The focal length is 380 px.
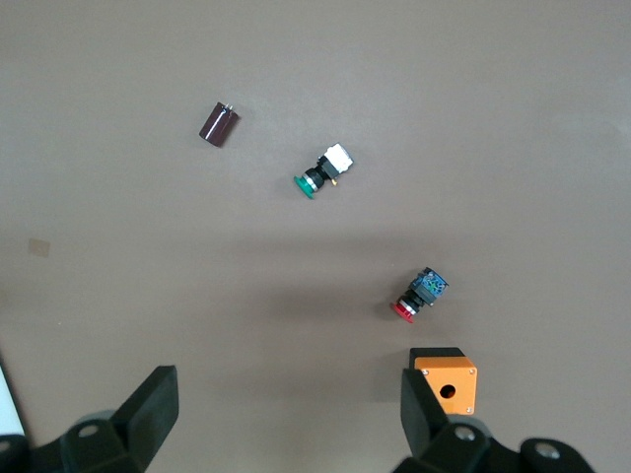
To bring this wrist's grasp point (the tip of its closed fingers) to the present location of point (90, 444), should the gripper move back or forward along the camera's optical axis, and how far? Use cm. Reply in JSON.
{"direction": "back", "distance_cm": 6.4}

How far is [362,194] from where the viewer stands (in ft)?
1.765

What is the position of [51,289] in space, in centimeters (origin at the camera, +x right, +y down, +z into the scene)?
(-39.2, 7.5, 55.7)

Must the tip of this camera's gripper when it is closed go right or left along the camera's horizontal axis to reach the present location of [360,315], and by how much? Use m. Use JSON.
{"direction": "right", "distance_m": 0.074}

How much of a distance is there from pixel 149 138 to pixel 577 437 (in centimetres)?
79.6

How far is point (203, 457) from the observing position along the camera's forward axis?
0.607 meters

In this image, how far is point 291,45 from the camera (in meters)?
0.503

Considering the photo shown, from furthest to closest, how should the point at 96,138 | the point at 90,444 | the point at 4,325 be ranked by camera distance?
the point at 4,325
the point at 96,138
the point at 90,444

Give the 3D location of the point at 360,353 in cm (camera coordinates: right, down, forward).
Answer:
(6.4, 17.5, 57.9)

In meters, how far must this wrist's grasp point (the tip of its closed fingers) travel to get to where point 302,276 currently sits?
0.394

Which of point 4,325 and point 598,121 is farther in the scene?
point 4,325

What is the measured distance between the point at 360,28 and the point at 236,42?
0.165 m

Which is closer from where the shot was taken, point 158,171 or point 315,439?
point 158,171

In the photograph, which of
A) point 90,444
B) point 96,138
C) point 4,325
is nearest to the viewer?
point 90,444

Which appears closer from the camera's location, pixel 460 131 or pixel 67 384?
pixel 460 131

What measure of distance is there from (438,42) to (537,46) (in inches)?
5.30

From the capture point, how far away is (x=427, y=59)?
0.508m

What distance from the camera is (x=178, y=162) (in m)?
0.527

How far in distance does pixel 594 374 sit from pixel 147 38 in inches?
32.09

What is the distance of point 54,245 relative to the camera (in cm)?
54.5

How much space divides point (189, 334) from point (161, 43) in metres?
0.409

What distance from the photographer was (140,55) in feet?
1.651

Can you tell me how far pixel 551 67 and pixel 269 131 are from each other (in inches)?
15.42

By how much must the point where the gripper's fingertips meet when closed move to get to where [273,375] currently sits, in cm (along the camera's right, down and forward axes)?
(-5.7, 15.2, 42.0)

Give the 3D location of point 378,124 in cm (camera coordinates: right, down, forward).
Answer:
(8.2, -15.5, 52.1)

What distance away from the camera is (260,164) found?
0.529m

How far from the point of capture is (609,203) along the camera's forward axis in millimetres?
543
